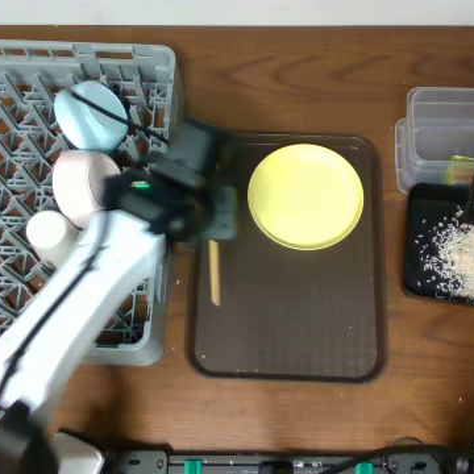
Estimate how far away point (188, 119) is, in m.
0.581
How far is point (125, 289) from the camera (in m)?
0.517
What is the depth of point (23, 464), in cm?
39.8
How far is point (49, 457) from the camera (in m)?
0.445
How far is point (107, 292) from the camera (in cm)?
48.2
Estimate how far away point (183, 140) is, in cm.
58.2
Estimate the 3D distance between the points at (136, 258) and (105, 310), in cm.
4.9
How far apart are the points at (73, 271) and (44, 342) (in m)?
0.063
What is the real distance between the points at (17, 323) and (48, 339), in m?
0.028
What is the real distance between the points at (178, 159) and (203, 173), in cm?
3.5
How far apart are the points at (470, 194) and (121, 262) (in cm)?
41.9
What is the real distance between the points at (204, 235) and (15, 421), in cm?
34.9
